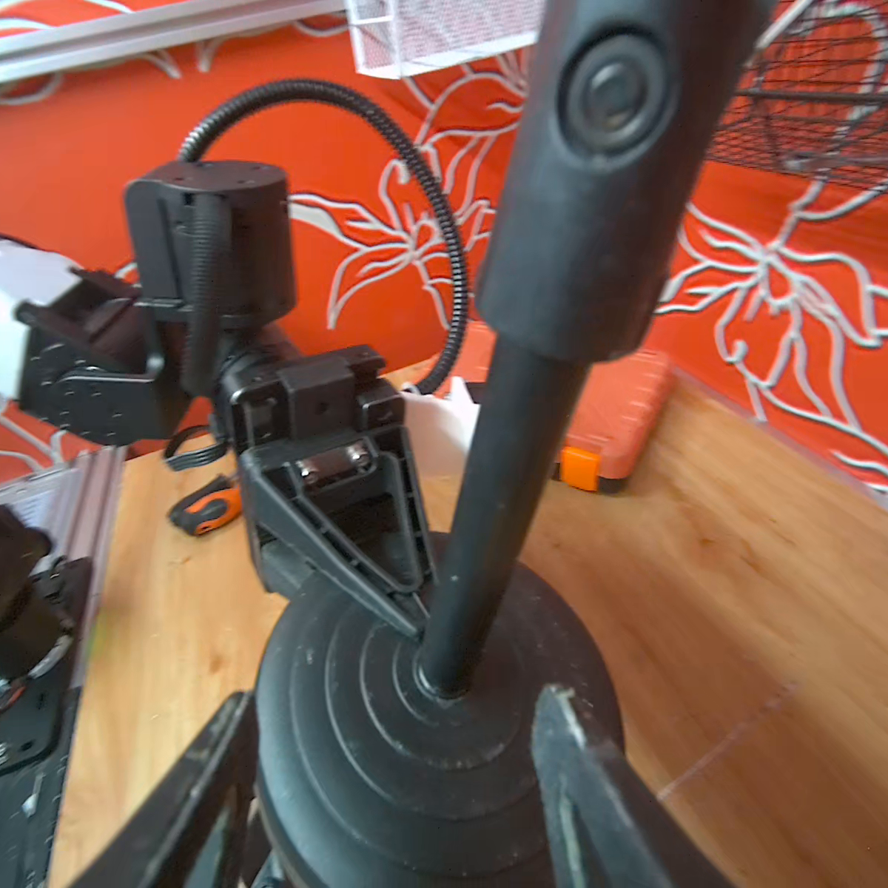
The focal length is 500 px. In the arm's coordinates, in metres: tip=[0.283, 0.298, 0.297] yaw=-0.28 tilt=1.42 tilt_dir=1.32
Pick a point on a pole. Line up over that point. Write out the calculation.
Pole: at (497, 501)
Spot straight below the gripper: (427, 827)
Gap right in the image ≈ 0.022 m
Gap up in the image ≈ 0.022 m
Image right, in the arm's axes = (cos(yaw), sin(yaw)) = (cos(-0.28), sin(-0.28)) = (0.961, -0.276)
Image up, in the arm's axes = (-sin(yaw), cos(yaw)) = (0.276, 0.961)
Move = gap right * image right + gap up * image up = 0.022 * (0.961, -0.276) + 0.022 * (0.276, 0.961) = (0.027, 0.015) m
New position = tip + move = (0.283, 0.298) + (0.027, 0.015) = (0.310, 0.313) m
Length of the move = sqrt(0.027^2 + 0.015^2) = 0.031 m
Lined up before the move (within 0.02 m)? 0.031 >= 0.02, so no
